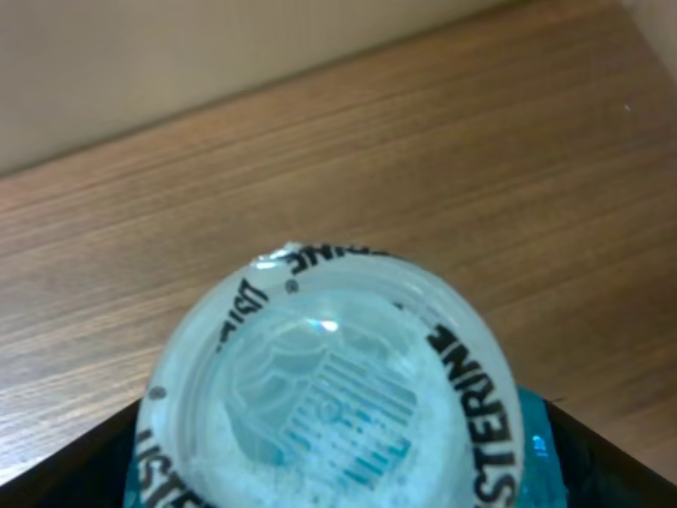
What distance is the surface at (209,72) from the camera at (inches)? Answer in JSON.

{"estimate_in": 10.8}

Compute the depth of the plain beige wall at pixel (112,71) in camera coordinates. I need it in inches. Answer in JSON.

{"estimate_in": 9.7}

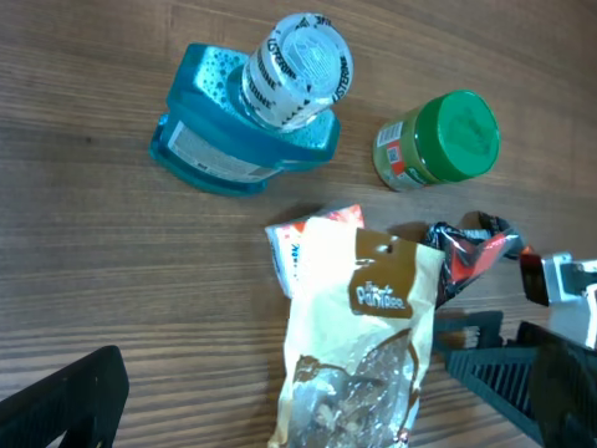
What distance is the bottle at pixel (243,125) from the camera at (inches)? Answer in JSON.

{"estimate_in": 6.3}

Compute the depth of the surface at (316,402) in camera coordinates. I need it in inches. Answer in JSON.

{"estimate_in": 11.4}

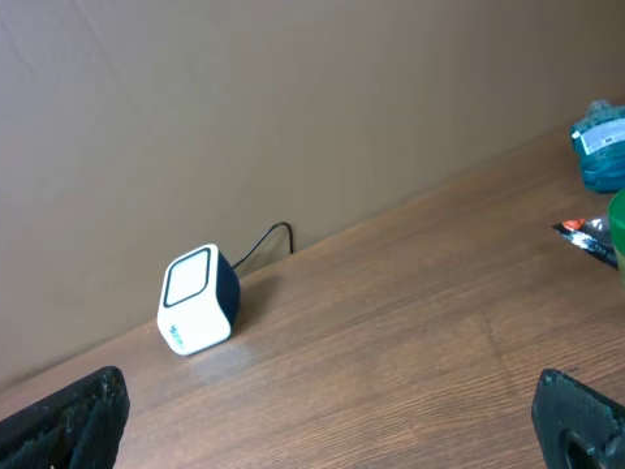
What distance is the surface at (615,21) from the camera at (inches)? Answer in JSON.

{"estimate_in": 20.5}

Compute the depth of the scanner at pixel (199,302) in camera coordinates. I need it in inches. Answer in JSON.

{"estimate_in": 20.6}

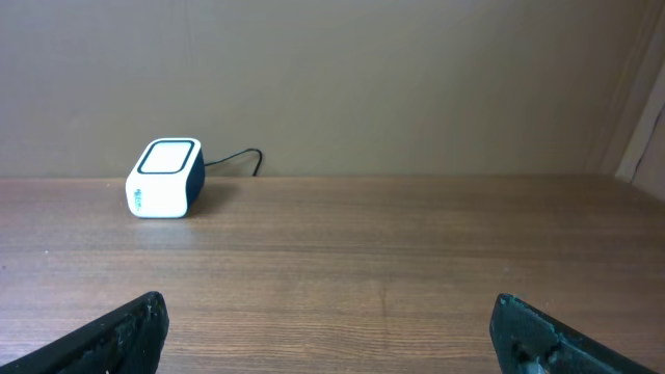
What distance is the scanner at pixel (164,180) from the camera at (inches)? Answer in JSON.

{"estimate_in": 19.1}

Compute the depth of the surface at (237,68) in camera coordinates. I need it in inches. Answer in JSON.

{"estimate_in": 22.4}

